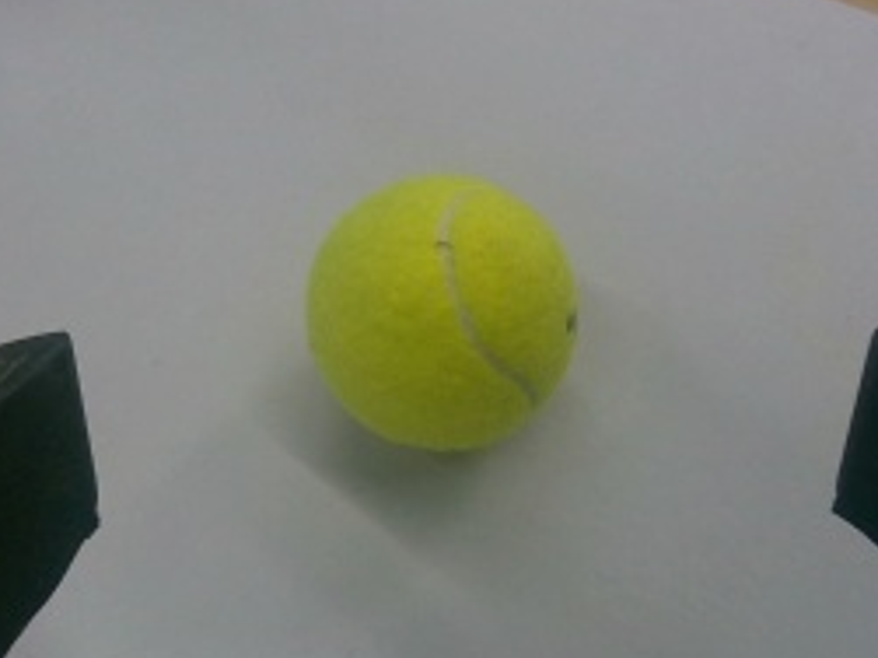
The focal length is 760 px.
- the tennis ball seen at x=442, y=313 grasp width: 0.06 m
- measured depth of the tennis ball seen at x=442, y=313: 0.16 m
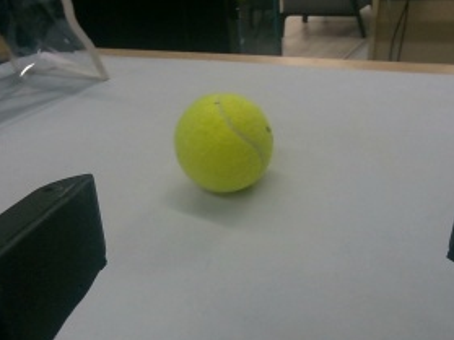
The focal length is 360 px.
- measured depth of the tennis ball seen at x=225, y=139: 0.21 m
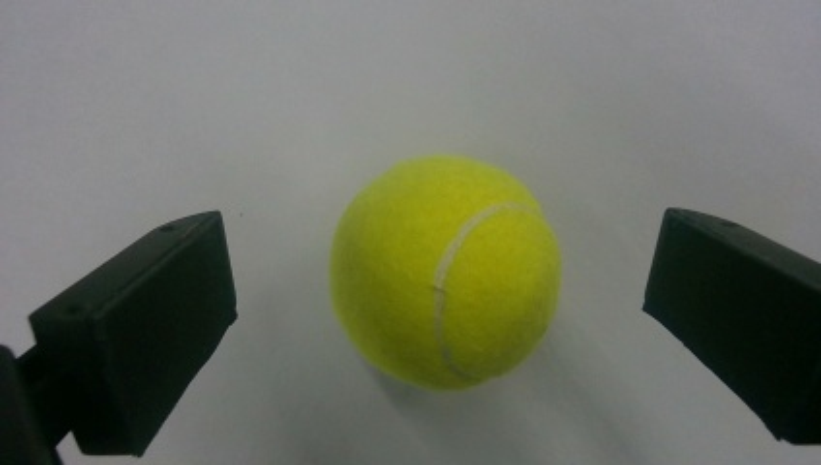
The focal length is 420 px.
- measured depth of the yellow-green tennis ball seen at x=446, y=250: 0.09 m
